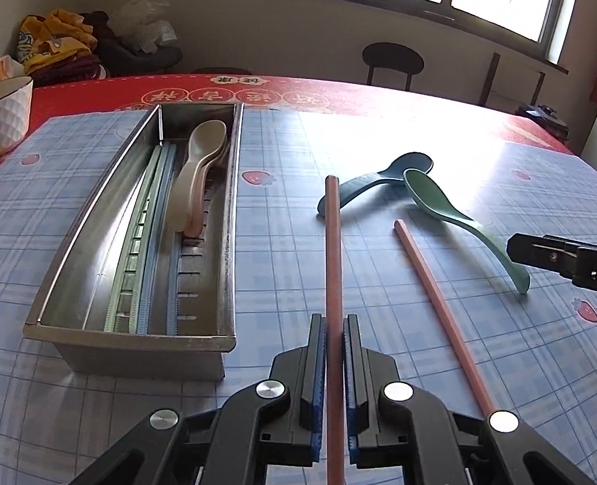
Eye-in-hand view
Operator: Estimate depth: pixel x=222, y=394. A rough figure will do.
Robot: 15 centimeters.
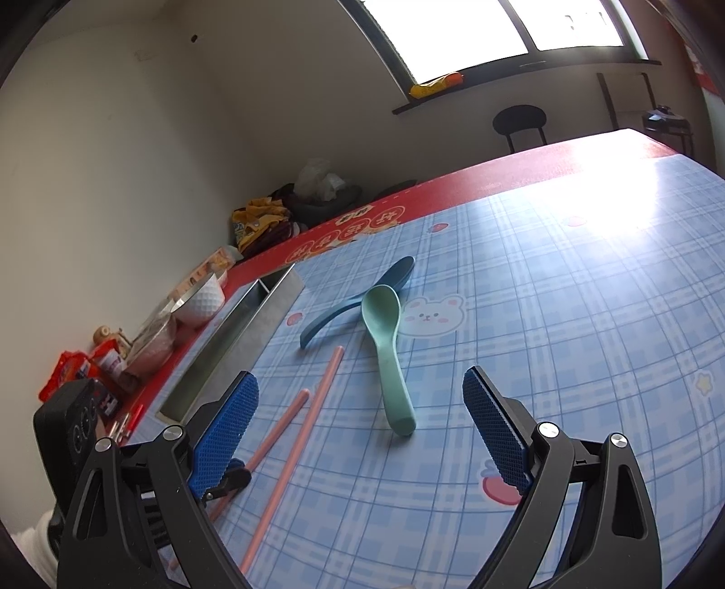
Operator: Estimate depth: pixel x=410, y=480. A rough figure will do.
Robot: 13 centimeters.
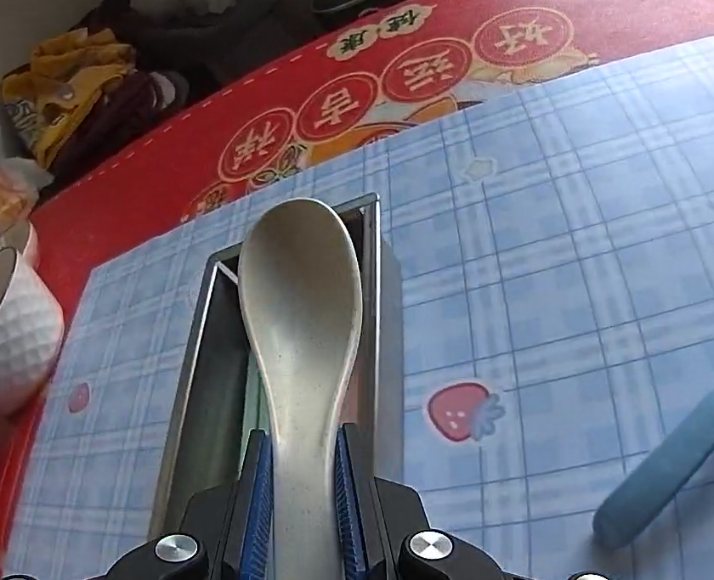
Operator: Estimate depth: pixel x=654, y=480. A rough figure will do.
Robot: 13 centimeters.
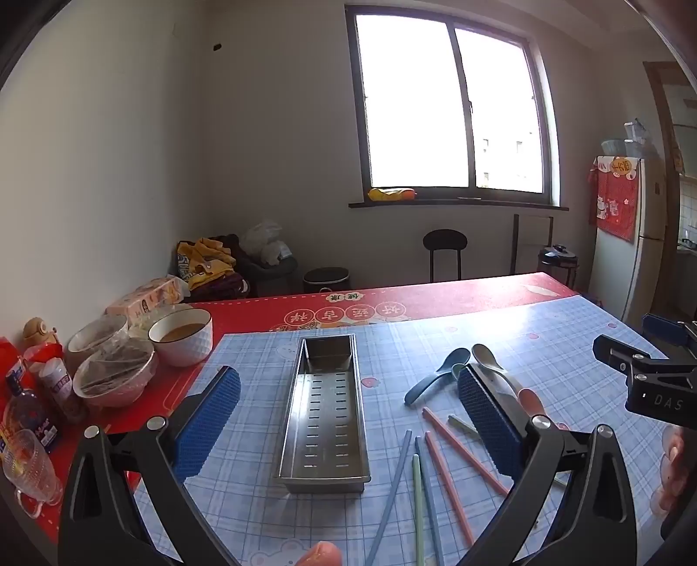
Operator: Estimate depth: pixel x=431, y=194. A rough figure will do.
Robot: 146 centimeters.
